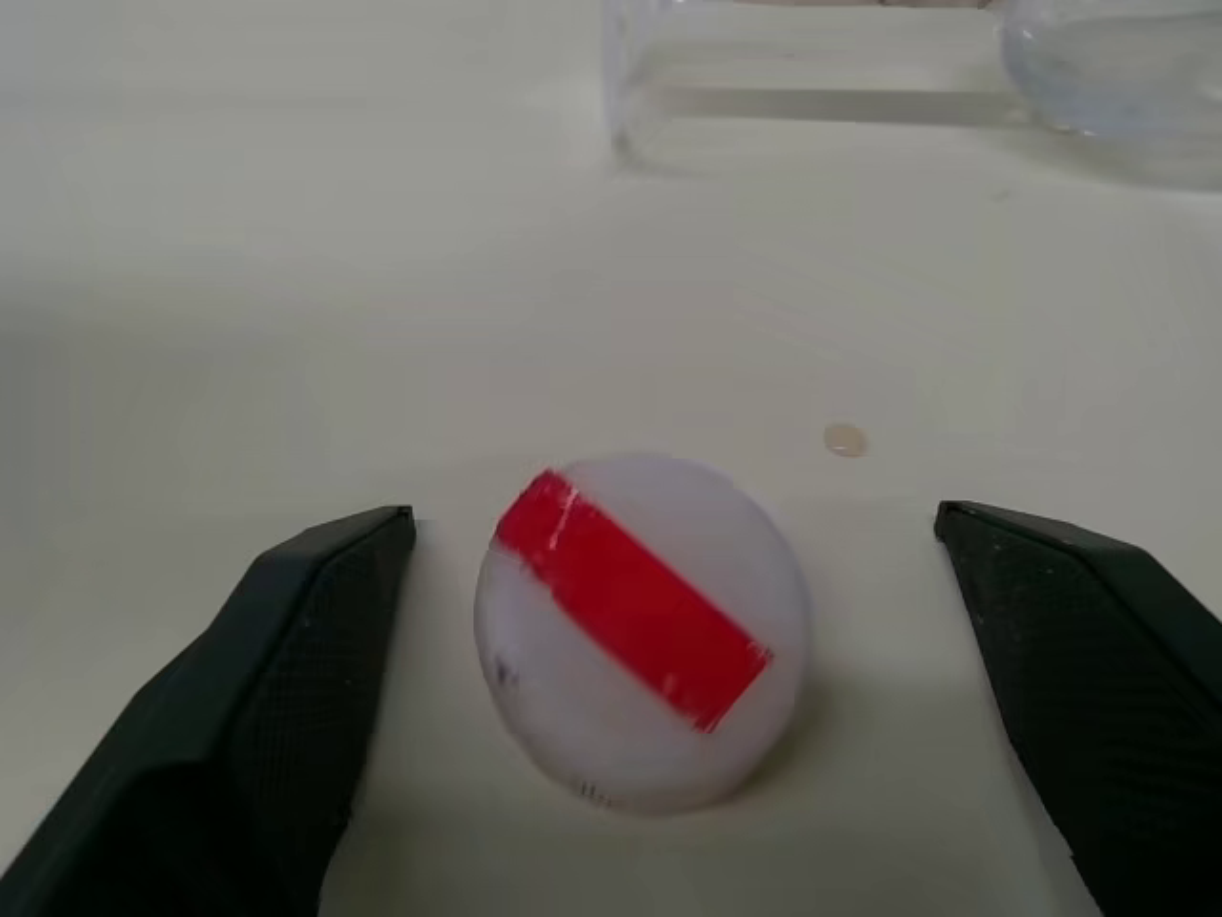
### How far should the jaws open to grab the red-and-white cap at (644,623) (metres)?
The span of the red-and-white cap at (644,623) from edge to edge is 0.038m.

